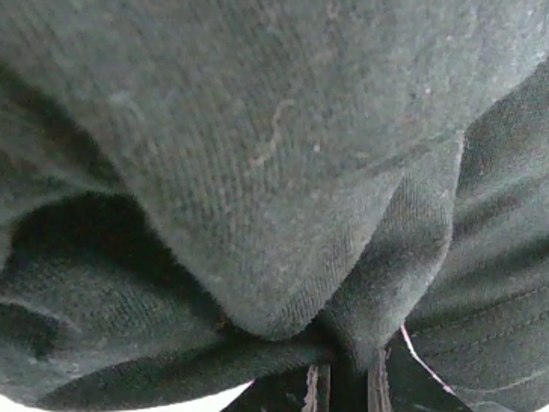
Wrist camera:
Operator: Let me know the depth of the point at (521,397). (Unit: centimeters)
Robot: approx. 16.3 centimeters
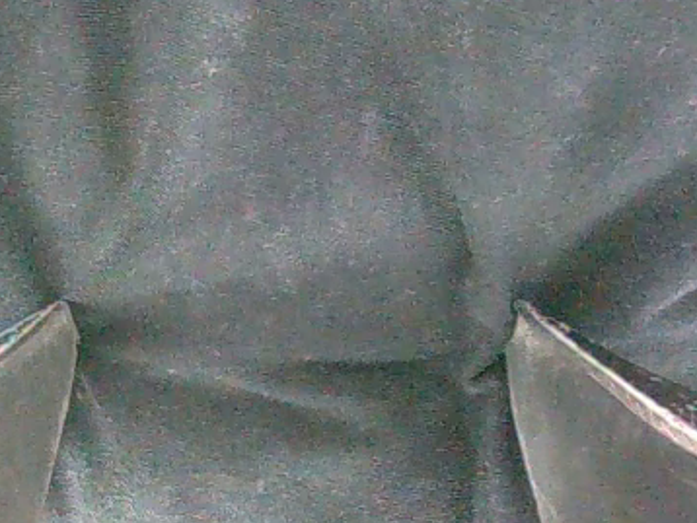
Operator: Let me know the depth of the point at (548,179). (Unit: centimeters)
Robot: approx. 13.4 centimeters
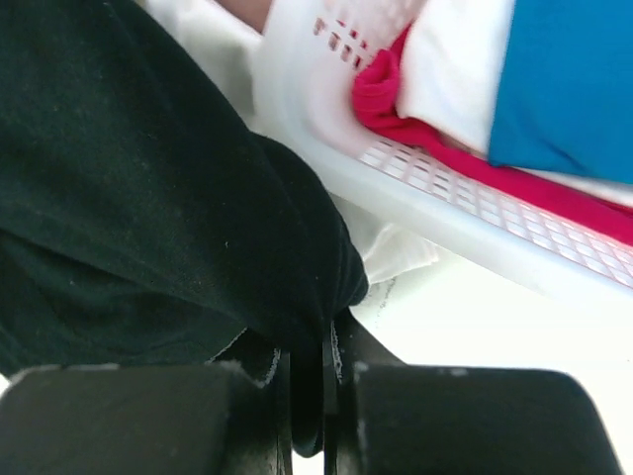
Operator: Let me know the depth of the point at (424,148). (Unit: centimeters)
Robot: approx. 19.8 centimeters
